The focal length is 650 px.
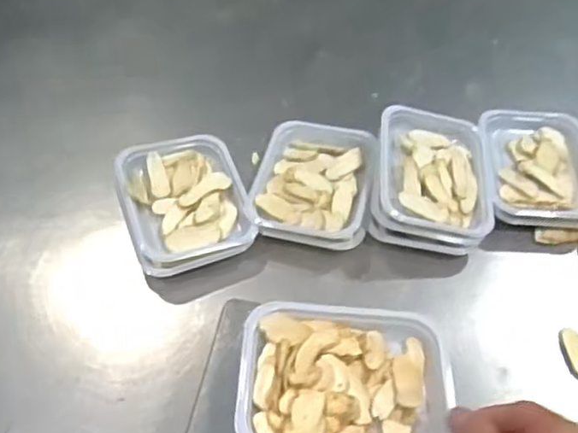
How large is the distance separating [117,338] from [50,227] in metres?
0.159

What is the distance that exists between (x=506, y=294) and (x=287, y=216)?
22.9 centimetres

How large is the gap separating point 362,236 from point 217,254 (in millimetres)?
145

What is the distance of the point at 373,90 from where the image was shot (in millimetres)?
800

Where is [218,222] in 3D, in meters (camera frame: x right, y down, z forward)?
(-0.070, 0.006, 0.653)

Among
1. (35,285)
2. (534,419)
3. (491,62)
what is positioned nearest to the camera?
(534,419)

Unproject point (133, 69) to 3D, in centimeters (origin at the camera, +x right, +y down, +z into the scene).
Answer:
(-19.5, -18.5, 83.2)

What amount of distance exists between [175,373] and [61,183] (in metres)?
0.272

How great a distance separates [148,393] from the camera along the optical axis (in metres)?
0.582

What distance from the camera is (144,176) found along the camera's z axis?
67.3 centimetres

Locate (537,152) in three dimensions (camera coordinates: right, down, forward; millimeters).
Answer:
(267, -69, 699)

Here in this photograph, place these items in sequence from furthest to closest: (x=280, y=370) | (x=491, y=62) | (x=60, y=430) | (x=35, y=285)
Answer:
(x=491, y=62) > (x=35, y=285) > (x=60, y=430) > (x=280, y=370)

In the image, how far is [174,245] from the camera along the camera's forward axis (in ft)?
2.085

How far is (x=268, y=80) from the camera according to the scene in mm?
816

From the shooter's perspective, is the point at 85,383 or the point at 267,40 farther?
the point at 267,40

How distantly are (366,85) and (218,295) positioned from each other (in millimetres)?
334

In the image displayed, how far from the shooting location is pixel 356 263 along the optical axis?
0.656 meters

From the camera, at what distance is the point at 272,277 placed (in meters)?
0.647

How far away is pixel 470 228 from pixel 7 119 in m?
0.543

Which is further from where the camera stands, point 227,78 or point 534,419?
point 227,78

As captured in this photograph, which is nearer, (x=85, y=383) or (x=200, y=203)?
(x=85, y=383)

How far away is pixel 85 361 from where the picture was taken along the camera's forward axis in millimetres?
595

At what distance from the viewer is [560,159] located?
688 mm
